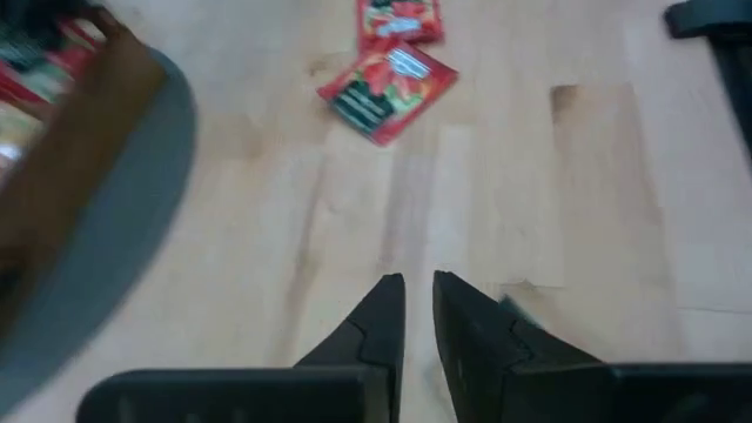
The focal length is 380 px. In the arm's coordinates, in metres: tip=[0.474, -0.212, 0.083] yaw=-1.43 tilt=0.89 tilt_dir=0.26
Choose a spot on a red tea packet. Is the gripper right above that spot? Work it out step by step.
Red tea packet: at (395, 81)
Spot straight below the gripper: (426, 346)
Gap right in the image ≈ -0.010 m
Gap up in the image ≈ 0.175 m
Image right, in the arm's axes = (cos(yaw), sin(yaw)) = (cos(-1.43), sin(-1.43)) = (0.140, -0.990)
Image up, in the arm's axes = (-sin(yaw), cos(yaw)) = (0.990, 0.140)
Move = gap right × image right + gap up × image up = -0.010 × (0.140, -0.990) + 0.175 × (0.990, 0.140) = (0.172, 0.034) m
New position = tip + move = (0.474, -0.212) + (0.172, 0.034) = (0.646, -0.178) m
Distance to move = √(0.172² + 0.034²) = 0.175 m
Lined up (within 0.02 m)? 0.175 ≥ 0.02, so no
